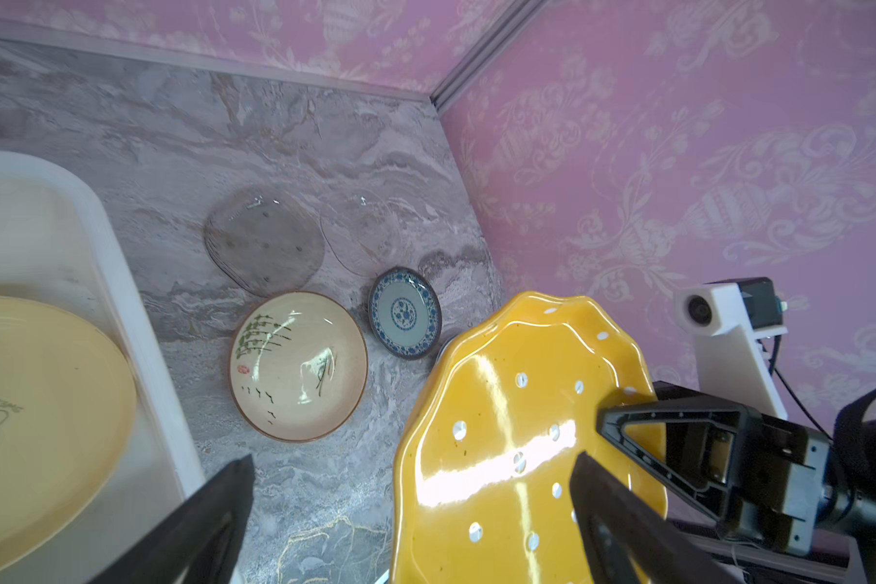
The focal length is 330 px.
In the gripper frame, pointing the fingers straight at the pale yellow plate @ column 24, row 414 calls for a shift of 335 mm to the left and 133 mm down.
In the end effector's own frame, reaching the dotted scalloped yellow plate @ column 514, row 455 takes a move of 59 mm to the right, 72 mm down and 61 mm forward.
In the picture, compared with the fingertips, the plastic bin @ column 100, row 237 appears higher.
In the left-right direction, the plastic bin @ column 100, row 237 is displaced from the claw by 204 mm to the left.
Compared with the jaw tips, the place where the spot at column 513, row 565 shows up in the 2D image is lower.
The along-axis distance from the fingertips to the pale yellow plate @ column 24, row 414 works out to 151 mm.
